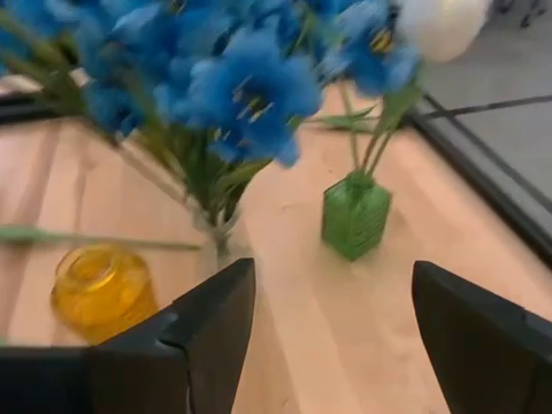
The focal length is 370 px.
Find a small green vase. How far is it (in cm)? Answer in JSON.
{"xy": [358, 200], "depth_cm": 36.2}
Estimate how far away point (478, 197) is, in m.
0.479
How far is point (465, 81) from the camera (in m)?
2.704
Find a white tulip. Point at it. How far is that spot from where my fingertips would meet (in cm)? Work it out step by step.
Where the fingertips would meet: pixel (338, 272), depth: about 10.9 cm
White tulip: pixel (439, 23), depth: about 13.5 cm
Forward = object depth - fingertip depth = 13.5 - 10.9 = 2.6 cm
Right of the fingertips: about 4.0 cm
Down from the fingertips: about -8.6 cm
Straight-line distance = sqrt(forward^2 + right^2 + down^2) = sqrt(2.6^2 + 4.0^2 + (-8.6)^2) = 9.8 cm
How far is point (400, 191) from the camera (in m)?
0.487
